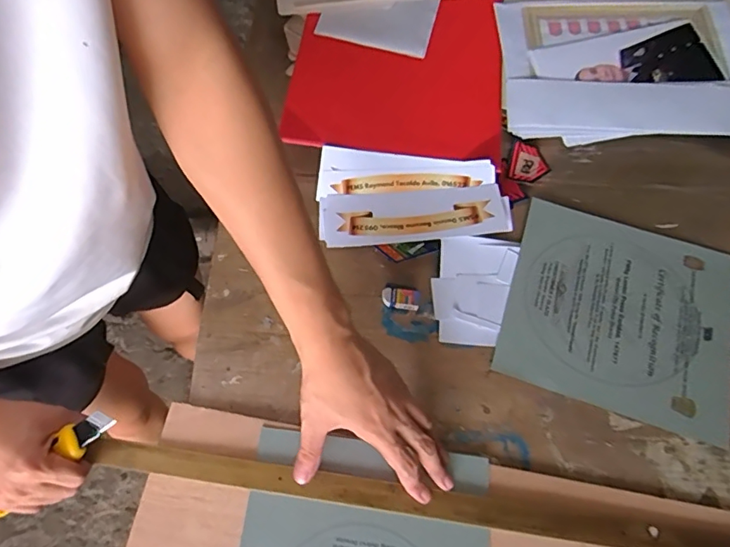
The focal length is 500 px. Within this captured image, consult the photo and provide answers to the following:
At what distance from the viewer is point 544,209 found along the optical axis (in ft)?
1.953

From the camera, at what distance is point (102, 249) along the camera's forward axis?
0.373 m

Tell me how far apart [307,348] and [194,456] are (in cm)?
16.7

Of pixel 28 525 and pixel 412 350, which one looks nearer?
pixel 412 350

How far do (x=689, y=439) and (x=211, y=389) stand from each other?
46.1 centimetres

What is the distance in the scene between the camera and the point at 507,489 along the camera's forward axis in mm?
469

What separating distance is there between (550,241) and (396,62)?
305 mm

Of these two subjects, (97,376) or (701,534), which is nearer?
(701,534)

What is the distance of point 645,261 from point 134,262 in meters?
0.532

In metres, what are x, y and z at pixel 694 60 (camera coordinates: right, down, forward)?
(0.424, -0.276, 0.684)

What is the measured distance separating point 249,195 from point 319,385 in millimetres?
168

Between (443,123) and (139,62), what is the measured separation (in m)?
0.384

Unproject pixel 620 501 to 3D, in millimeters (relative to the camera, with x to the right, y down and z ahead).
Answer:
(228, 204, 469)

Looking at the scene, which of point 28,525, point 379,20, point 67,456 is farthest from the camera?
point 28,525

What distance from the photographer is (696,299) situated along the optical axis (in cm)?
55.9

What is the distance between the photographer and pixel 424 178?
591 mm

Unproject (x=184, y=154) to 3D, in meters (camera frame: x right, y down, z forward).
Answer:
(-0.133, -0.087, 0.359)

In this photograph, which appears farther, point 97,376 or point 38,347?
point 97,376

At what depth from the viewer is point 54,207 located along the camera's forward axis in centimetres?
32.0

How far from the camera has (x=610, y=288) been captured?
0.564 metres

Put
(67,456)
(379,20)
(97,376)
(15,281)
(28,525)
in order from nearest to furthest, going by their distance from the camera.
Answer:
1. (15,281)
2. (67,456)
3. (97,376)
4. (379,20)
5. (28,525)

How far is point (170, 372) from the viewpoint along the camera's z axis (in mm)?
1248

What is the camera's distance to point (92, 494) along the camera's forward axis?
112.1cm
